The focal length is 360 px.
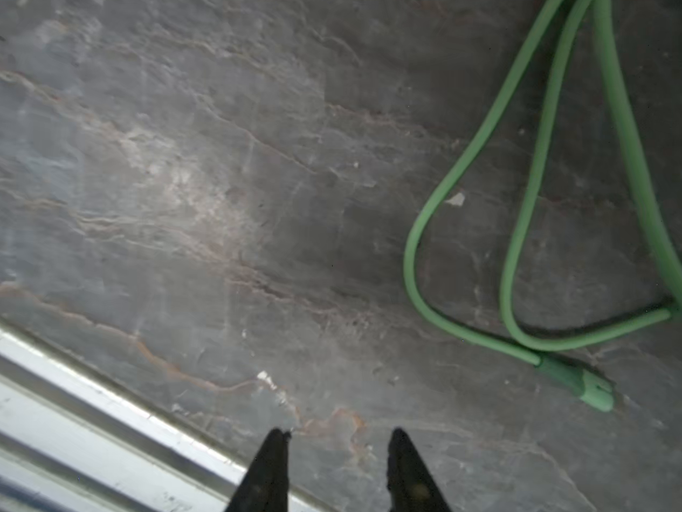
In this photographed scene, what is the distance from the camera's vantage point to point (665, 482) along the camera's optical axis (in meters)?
0.168

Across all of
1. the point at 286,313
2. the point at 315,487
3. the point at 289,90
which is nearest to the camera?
the point at 289,90

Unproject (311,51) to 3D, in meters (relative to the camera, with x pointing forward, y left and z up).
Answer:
(0.102, 0.008, 0.055)

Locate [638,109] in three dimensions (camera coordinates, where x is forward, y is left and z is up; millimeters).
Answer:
(111, -93, 43)

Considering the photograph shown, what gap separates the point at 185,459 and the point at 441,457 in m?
0.105

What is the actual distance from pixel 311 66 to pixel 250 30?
0.019 metres

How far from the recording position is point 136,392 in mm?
138

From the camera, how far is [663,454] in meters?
0.162

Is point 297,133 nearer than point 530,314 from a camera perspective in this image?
Yes

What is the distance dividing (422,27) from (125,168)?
0.318ft

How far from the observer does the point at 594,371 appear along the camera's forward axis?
0.477 ft

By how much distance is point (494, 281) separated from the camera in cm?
12.9

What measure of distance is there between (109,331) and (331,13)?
12.2 centimetres

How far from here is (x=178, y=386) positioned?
5.43 inches

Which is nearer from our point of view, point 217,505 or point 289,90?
point 289,90

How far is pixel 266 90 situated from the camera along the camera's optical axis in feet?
0.344

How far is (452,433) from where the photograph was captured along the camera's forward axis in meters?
0.152

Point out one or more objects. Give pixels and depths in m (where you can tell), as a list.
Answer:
- green cable (412, 252)
- free plug (591, 398): 0.138 m
